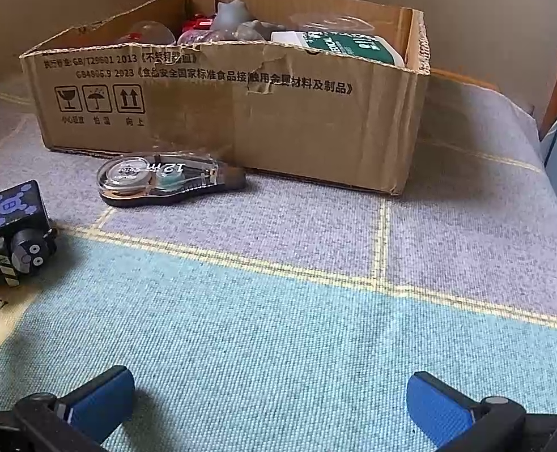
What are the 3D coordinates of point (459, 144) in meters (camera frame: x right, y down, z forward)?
(0.138, -0.066, 0.300)

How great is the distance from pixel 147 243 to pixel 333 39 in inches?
7.38

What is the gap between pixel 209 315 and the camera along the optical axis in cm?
17.2

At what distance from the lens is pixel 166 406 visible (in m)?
0.14

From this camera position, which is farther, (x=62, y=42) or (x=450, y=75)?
(x=450, y=75)

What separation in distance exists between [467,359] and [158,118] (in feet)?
0.68

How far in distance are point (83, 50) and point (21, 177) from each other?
0.10 m

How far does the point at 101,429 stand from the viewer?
0.10 meters

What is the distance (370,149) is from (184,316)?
0.13 metres

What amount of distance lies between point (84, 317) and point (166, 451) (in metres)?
0.07

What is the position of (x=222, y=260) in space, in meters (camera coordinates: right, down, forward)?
(-0.027, 0.016, 0.198)

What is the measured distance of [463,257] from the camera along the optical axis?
20.5cm

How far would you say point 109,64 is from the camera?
0.724 ft

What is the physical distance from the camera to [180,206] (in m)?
0.23

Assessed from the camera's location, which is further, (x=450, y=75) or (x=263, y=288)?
(x=450, y=75)

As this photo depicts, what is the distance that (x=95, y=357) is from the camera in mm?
153

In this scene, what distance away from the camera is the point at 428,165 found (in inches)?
10.66

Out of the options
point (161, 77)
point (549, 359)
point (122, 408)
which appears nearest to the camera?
point (122, 408)

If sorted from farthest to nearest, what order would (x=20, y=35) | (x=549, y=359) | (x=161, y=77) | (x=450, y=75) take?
1. (x=20, y=35)
2. (x=450, y=75)
3. (x=161, y=77)
4. (x=549, y=359)

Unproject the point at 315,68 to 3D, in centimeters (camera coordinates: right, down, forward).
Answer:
(1.8, -7.8, 19.7)

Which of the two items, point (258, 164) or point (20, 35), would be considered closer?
point (258, 164)

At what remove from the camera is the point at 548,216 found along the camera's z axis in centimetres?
23.9

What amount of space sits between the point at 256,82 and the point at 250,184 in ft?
0.20
